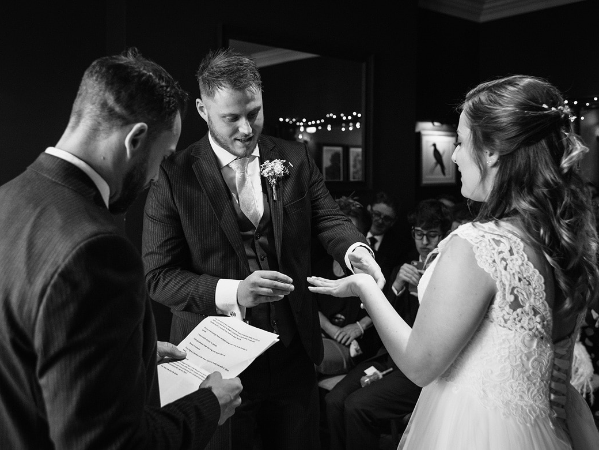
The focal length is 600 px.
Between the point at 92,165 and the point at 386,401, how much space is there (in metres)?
2.70

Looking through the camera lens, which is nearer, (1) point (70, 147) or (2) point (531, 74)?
(1) point (70, 147)

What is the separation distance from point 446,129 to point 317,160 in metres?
2.47

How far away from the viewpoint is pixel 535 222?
1560 mm

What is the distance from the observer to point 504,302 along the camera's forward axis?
5.01 ft

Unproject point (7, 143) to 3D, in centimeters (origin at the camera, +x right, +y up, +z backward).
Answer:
(-184, 51, -383)

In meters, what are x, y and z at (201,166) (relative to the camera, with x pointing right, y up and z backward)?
(-0.36, 0.22, -2.23)

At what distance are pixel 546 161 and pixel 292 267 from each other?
3.25ft

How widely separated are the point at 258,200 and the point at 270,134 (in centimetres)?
273

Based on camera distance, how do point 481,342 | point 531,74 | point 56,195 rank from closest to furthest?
1. point 56,195
2. point 481,342
3. point 531,74

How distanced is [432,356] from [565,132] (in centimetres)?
69

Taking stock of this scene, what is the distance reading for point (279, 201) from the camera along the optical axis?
7.24ft

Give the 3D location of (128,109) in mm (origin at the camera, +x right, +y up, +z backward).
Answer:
(-312, 210, -1107)

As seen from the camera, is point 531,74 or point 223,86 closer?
point 223,86

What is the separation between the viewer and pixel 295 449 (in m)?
2.19

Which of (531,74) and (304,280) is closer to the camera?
(304,280)

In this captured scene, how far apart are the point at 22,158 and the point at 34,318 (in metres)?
3.27

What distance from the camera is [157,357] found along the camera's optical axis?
1.42 metres

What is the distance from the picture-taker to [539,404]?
1.62 metres

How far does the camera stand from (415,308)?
3655mm

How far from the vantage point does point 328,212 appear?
2450mm

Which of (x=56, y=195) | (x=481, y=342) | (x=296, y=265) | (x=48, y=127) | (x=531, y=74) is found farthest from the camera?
(x=531, y=74)

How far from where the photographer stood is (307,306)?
2236 mm
